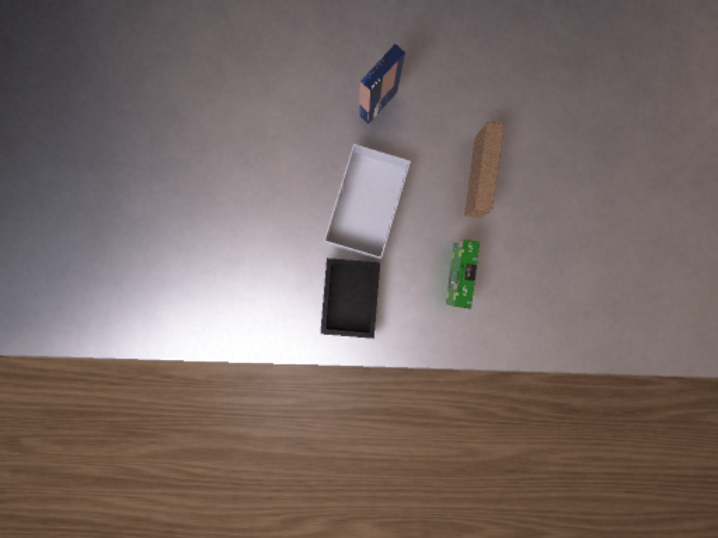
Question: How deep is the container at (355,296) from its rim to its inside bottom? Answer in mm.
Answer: 24 mm

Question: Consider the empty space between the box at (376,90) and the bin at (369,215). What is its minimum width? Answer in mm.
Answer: 40 mm

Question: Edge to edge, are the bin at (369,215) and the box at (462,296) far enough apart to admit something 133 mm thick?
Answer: No

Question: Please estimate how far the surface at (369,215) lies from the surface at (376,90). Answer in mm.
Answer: 152 mm

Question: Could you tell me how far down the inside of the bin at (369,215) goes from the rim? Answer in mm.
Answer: 31 mm

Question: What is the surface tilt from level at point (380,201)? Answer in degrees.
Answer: 0°

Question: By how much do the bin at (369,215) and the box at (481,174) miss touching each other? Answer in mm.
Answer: 81 mm

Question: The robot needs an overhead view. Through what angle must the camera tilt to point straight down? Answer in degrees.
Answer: 2°

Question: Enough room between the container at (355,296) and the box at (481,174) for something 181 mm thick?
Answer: No

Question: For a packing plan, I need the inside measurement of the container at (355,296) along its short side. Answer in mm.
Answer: 53 mm

